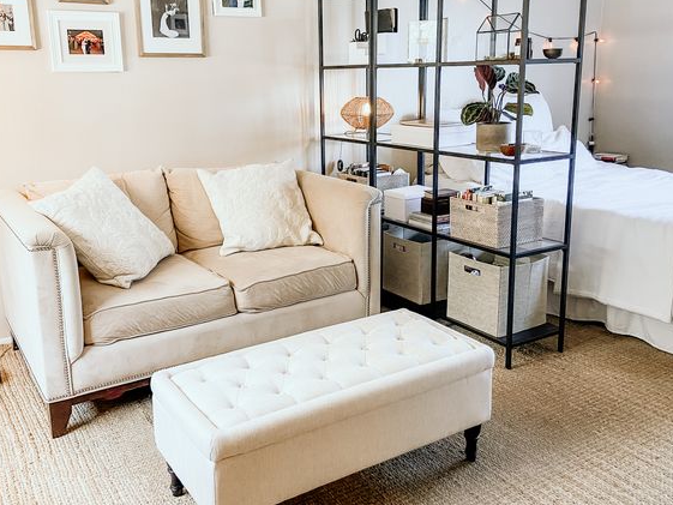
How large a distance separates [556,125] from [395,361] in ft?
12.0

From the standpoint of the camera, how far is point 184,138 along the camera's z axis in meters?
3.51

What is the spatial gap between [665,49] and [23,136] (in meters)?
4.47

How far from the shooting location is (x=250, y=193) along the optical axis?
312 centimetres

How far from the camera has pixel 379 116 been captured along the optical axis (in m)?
3.84

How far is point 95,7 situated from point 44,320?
166cm

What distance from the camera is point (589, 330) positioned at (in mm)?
3409

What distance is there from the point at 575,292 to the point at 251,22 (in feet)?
7.25

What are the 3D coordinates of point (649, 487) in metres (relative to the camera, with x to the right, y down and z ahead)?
(0.97, 0.73, 2.15)

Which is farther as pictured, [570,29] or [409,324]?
[570,29]

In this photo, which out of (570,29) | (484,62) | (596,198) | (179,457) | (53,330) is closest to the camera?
(179,457)

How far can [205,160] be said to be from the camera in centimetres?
360

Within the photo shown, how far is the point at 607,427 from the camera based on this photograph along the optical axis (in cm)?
250

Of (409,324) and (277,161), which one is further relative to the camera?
(277,161)

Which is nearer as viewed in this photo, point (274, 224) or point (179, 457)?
point (179, 457)

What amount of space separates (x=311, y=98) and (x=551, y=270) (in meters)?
1.65

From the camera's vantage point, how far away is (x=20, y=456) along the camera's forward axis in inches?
91.4

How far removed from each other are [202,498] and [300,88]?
2603 mm

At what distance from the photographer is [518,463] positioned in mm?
2277

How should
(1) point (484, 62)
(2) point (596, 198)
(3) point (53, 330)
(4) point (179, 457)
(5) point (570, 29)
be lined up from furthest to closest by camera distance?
(5) point (570, 29) > (2) point (596, 198) > (1) point (484, 62) > (3) point (53, 330) > (4) point (179, 457)

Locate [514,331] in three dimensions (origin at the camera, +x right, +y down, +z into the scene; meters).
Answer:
(0.80, 0.36, 3.08)

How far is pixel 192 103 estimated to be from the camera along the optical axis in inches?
138

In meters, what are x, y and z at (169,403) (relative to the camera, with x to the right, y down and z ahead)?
(-0.47, 0.43, 1.90)
